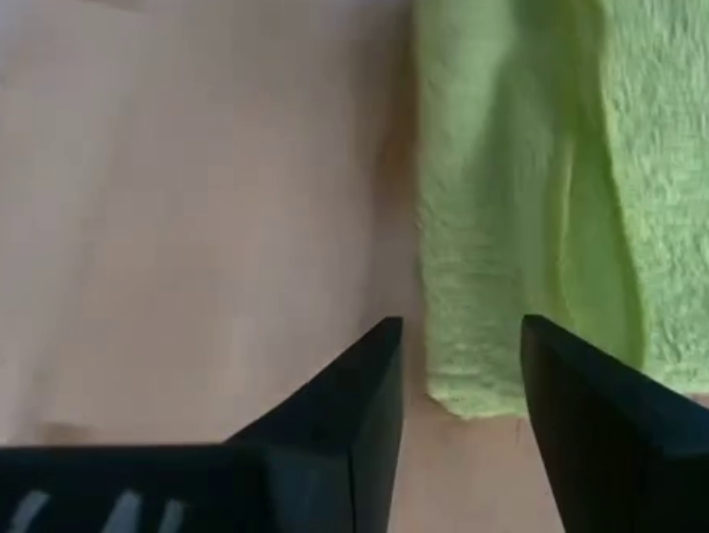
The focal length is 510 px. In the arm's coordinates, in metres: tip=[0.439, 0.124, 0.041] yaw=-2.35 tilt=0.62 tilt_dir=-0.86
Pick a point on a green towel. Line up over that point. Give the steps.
Green towel: pixel (668, 103)
Where the gripper would land: (449, 348)
Gap right in the picture ~ 0.073 m
Gap up in the picture ~ 0.079 m
Picture right, in the arm's axes = (cos(yaw), sin(yaw)) = (cos(-2.35), sin(-2.35)) = (-0.703, -0.711)
Picture up, in the arm's axes = (-sin(yaw), cos(yaw)) = (0.711, -0.703)
Move = gap right * picture right + gap up * picture up = 0.073 * (-0.703, -0.711) + 0.079 * (0.711, -0.703) = (0.005, -0.107) m
Goal = tip + move = (0.439, 0.124) + (0.005, -0.107) = (0.444, 0.017) m
Length of the move = sqrt(0.005**2 + (-0.107)**2) = 0.107 m
Lined up before the move (within 0.02 m)? 0.107 >= 0.02, so no
